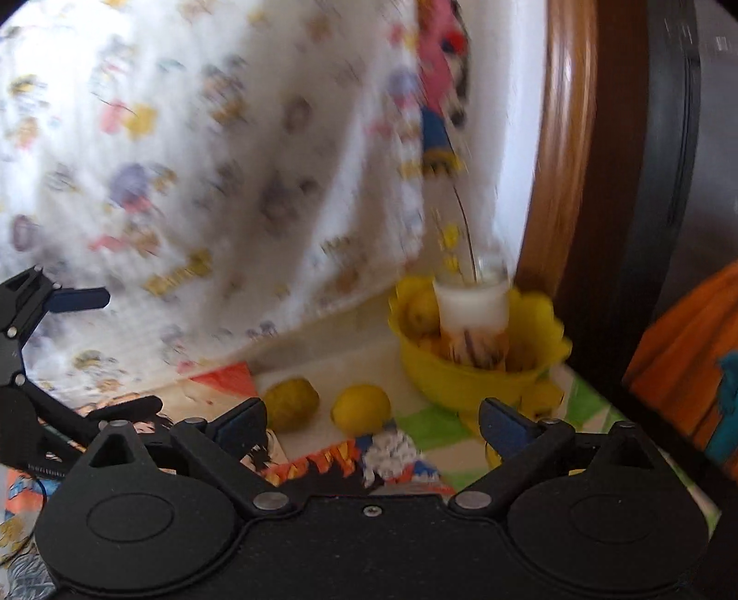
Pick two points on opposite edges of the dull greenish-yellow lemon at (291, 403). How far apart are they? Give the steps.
Real size ~ 5.3 cm
Opposite edges: (287, 380), (297, 430)
Size in pixels = sqrt((297 - 287)**2 + (430 - 380)**2) = 51 px
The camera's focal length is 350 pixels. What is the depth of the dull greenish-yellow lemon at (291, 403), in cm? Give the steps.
Distance = focal length * real size / size in pixels = 350 * 5.3 / 51 = 36.4 cm
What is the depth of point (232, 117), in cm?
23.4
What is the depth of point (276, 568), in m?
0.039
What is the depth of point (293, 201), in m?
0.337
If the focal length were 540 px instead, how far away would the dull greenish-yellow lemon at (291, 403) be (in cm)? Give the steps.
Distance = focal length * real size / size in pixels = 540 * 5.3 / 51 = 56.1 cm
